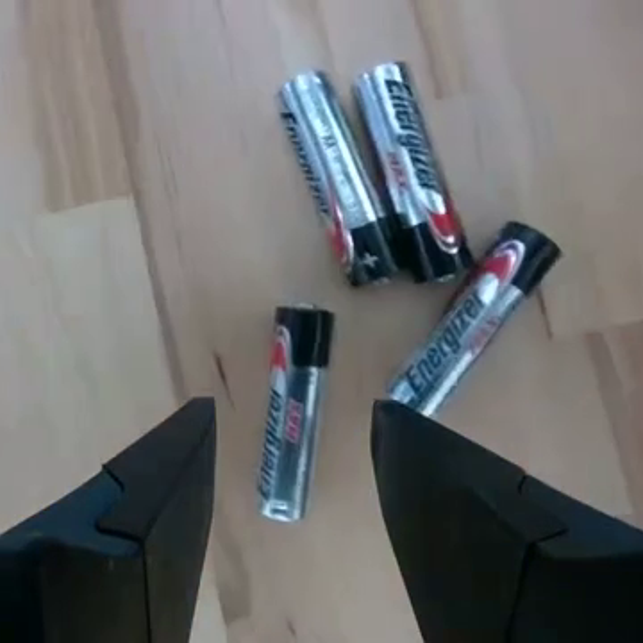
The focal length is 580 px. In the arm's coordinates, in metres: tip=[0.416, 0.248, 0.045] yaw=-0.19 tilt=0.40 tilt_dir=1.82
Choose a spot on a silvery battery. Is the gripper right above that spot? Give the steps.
Silvery battery: at (347, 204)
Going straight down, the gripper lands at: (311, 411)
Error right in the picture ≈ 0.008 m
Error up in the picture ≈ 0.047 m
Picture right, in the arm's axes = (cos(yaw), sin(yaw)) = (cos(-0.19), sin(-0.19)) = (0.982, -0.189)
Picture up, in the arm's axes = (-sin(yaw), cos(yaw)) = (0.189, 0.982)
Move = error right * picture right + error up * picture up = 0.008 * (0.982, -0.189) + 0.047 * (0.189, 0.982) = (0.017, 0.045) m
Goal = tip + move = (0.416, 0.248) + (0.017, 0.045) = (0.433, 0.293) m
Distance to move = sqrt(0.017^2 + 0.045^2) = 0.048 m
Lined up (within 0.02 m)? 0.048 >= 0.02, so no
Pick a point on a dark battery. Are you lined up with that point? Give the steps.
Dark battery: at (431, 249)
Going straight down, the gripper lands at: (311, 411)
Error right in the picture ≈ 0.027 m
Error up in the picture ≈ 0.037 m
Picture right, in the arm's axes = (cos(yaw), sin(yaw)) = (cos(-0.19), sin(-0.19)) = (0.982, -0.189)
Picture up, in the arm's axes = (-sin(yaw), cos(yaw)) = (0.189, 0.982)
Move = error right * picture right + error up * picture up = 0.027 * (0.982, -0.189) + 0.037 * (0.189, 0.982) = (0.034, 0.031) m
Goal = tip + move = (0.416, 0.248) + (0.034, 0.031) = (0.450, 0.279) m
Distance to move = sqrt(0.034^2 + 0.031^2) = 0.046 m
Lined up (within 0.02 m)? 0.046 >= 0.02, so no
